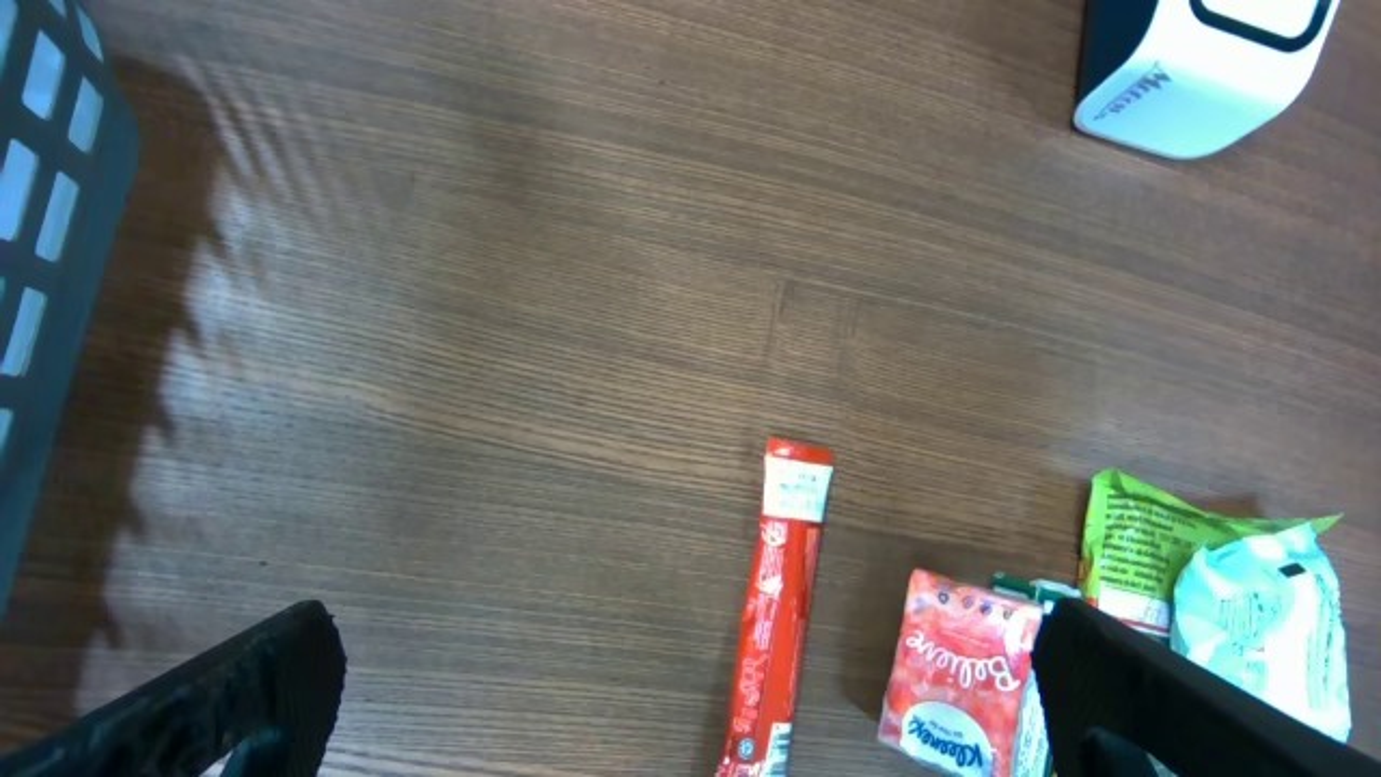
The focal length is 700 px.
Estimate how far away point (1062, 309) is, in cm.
35.0
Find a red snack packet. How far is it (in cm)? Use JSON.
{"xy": [799, 465], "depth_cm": 30.3}
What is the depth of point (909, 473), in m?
0.322
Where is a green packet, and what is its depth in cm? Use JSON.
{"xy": [1149, 529], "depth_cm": 31.6}
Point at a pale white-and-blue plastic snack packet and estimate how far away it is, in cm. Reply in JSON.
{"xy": [1259, 614], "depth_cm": 29.1}
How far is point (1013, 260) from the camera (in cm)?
34.7
